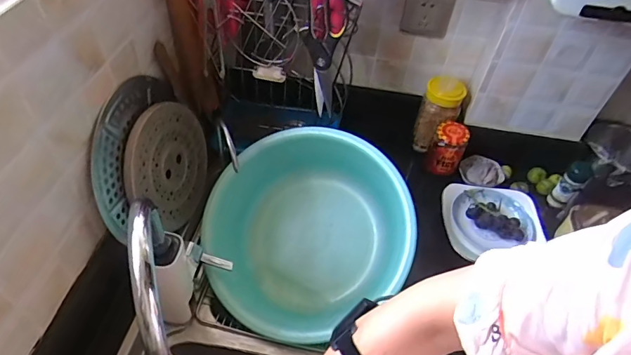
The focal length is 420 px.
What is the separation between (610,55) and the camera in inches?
29.40

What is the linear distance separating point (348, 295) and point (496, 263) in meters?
0.472

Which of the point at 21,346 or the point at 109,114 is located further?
the point at 109,114

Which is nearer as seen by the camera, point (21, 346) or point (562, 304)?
point (562, 304)

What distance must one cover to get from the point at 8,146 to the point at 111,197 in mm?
181

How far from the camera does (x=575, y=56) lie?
2.479 ft

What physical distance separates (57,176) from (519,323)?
1.750ft

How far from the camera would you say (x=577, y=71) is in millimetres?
774

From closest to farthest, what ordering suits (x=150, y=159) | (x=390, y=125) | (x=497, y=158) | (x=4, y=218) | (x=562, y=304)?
(x=562, y=304) → (x=4, y=218) → (x=150, y=159) → (x=497, y=158) → (x=390, y=125)

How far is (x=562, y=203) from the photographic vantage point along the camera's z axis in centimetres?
87.5

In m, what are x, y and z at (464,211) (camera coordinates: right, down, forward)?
(0.292, 0.067, 0.821)

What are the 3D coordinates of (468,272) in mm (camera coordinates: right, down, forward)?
(141, 88, 387)

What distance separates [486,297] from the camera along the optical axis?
34.3 centimetres

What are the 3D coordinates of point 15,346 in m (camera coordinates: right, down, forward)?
(-0.363, 0.205, 0.508)

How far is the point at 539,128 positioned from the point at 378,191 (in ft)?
1.230

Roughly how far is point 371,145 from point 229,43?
0.311m

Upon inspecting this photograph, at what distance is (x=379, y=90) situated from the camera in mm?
975

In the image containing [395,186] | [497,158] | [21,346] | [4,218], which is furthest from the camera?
[497,158]

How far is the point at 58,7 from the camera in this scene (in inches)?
19.00

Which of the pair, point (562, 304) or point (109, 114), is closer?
point (562, 304)

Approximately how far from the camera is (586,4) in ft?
2.063

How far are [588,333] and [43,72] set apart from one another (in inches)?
22.61

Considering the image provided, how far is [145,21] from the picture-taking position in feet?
2.165
